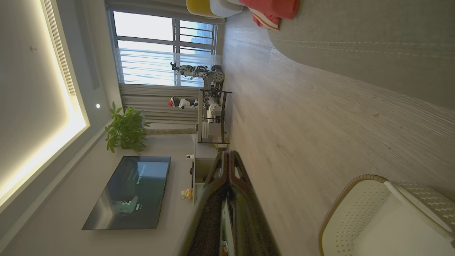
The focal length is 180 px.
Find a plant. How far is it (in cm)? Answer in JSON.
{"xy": [126, 131], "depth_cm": 338.6}
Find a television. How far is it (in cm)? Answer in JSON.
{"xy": [131, 192], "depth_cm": 235.8}
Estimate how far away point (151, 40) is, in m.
3.515
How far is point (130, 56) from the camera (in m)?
3.552
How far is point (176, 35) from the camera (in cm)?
350.1
